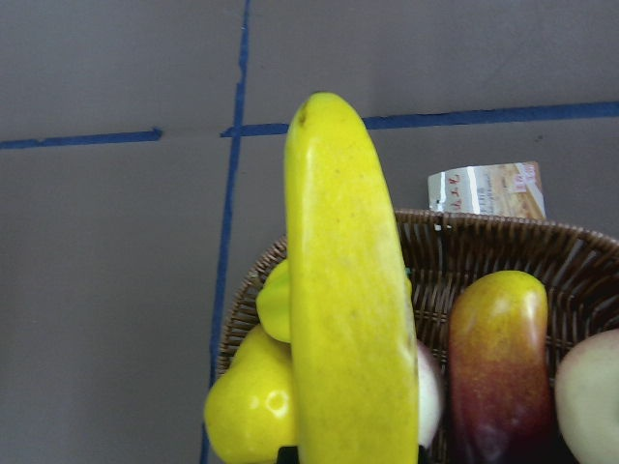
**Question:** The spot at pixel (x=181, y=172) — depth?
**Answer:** 0.423 m.

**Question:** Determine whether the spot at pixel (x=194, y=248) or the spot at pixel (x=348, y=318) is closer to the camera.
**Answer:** The spot at pixel (x=348, y=318).

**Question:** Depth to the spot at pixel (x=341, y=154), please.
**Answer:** 0.134 m.

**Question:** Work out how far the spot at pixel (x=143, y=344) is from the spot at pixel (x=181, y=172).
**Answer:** 0.165 m.

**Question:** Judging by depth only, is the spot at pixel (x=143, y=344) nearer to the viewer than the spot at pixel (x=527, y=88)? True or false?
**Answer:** False.

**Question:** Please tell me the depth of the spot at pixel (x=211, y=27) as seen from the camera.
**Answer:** 0.429 m.

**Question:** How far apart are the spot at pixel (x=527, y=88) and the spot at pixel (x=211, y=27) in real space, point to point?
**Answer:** 0.290 m.

